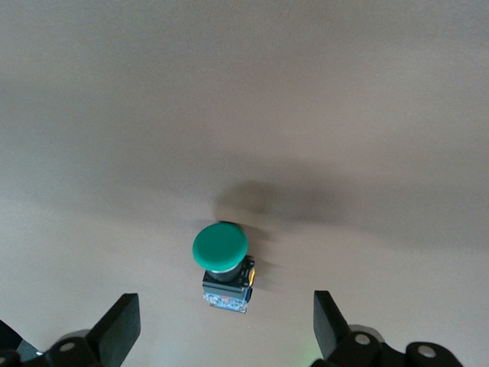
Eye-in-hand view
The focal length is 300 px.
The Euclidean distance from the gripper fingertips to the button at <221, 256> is 39 millimeters.
